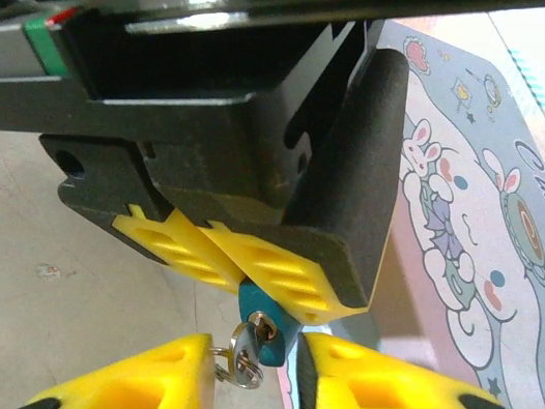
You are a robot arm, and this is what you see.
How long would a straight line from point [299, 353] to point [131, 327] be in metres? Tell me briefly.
0.076 m
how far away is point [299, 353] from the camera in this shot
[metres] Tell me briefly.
Approximately 0.089 m.
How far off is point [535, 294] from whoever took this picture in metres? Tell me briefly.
Point [535, 294] sits about 0.155 m away.
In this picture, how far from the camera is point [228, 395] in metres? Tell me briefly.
Roughly 0.151 m.
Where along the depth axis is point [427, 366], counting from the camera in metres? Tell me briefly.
Around 0.111 m.
